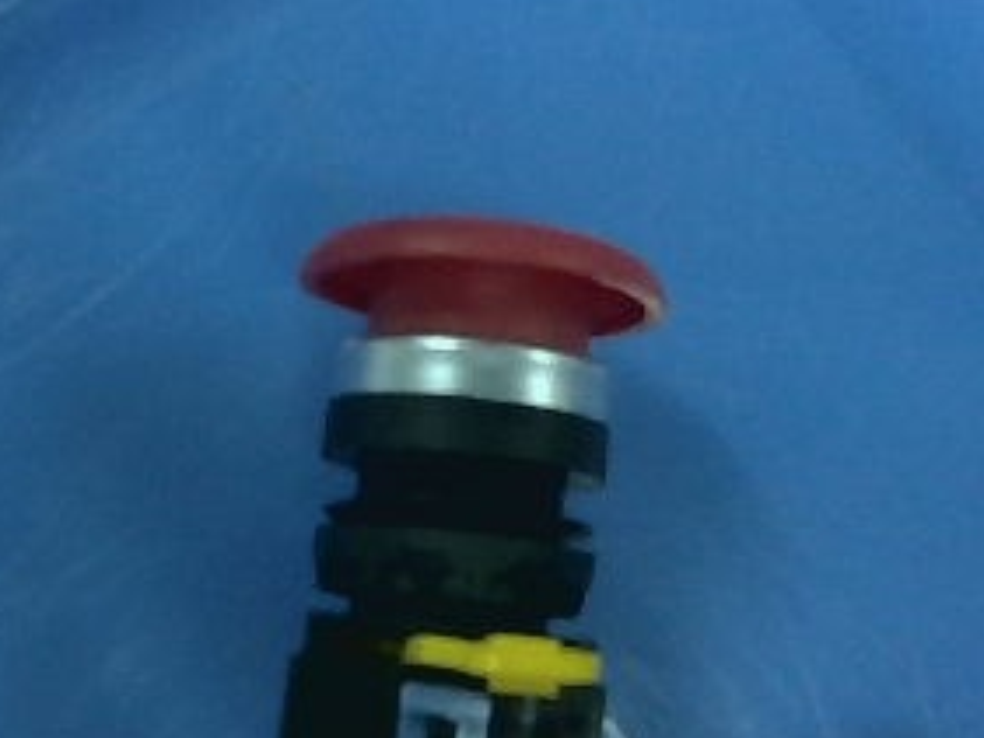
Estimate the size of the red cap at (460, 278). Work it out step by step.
Physical span ≈ 3.6 cm
Edge pixels: (306, 263), (662, 299)
Span in the image = sqrt((662 - 306)^2 + (299 - 263)^2) = 358 px
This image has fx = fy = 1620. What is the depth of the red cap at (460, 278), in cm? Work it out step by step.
Distance from the camera = focal length * physical span / span in the image = 1620 * 3.6 / 358 = 16.3 cm
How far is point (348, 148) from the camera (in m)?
0.193
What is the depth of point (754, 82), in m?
0.196
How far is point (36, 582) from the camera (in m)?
0.181
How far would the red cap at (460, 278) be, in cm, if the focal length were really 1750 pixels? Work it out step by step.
Distance from the camera = focal length * physical span / span in the image = 1750 * 3.6 / 358 = 17.6 cm
